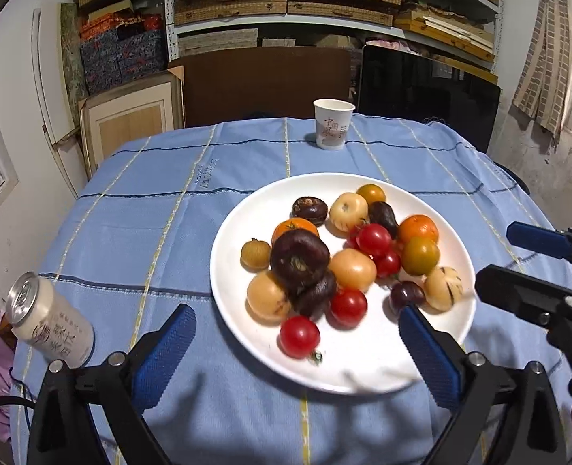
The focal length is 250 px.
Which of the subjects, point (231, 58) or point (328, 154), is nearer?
point (328, 154)

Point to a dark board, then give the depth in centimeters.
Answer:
(260,84), 104.8 centimeters

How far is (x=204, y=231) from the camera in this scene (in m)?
0.287

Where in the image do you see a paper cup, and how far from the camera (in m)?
[334, 123], 0.394 m

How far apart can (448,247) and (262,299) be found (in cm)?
20.4

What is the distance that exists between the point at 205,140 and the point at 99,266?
0.328m

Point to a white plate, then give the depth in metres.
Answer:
(252,213), 0.267 metres

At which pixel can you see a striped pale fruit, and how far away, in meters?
(443, 288), 0.181 meters

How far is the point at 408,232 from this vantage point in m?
0.227

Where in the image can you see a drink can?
(49,321)

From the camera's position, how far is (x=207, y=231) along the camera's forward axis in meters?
0.287

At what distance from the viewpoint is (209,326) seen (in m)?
0.204

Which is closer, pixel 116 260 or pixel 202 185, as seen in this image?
pixel 116 260

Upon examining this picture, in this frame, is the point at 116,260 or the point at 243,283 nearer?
the point at 243,283

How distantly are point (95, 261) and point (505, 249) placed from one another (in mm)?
562

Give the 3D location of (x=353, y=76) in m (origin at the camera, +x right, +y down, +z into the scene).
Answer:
(0.334, -0.795, 1.049)

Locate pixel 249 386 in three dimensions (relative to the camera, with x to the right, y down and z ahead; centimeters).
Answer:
(-3.0, 12.0, 16.7)

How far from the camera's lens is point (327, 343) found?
7.27 inches

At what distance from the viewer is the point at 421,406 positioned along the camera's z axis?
0.145 m

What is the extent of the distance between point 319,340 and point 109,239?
0.290m

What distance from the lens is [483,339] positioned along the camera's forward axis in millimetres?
178

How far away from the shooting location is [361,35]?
0.970m
